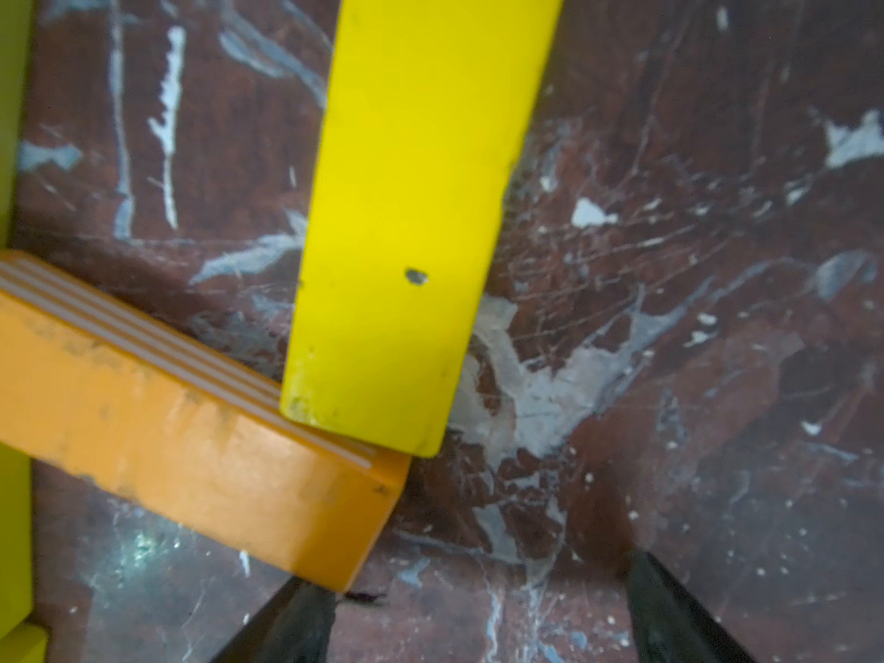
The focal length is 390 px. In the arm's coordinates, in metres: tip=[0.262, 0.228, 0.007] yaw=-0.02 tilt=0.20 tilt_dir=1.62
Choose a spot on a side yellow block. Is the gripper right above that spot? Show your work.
Side yellow block: pixel (19, 646)
Where the gripper would land: (481, 562)
Error right in the image: about -0.117 m
Error up in the image: about -0.020 m
Image right, in the arm's axes = (cos(yaw), sin(yaw)) = (cos(-0.02), sin(-0.02)) = (1.000, -0.020)
Image up, in the arm's axes = (-sin(yaw), cos(yaw)) = (0.020, 1.000)
Move = error right * image right + error up * image up = -0.117 * (1.000, -0.020) + (-0.020) * (0.020, 1.000) = (-0.117, -0.018) m
Goal = tip + move = (0.262, 0.228) + (-0.117, -0.018) = (0.145, 0.210) m
Length of the move = sqrt((-0.117)^2 + (-0.018)^2) = 0.118 m
Lined up (within 0.02 m)? 0.118 >= 0.02, so no
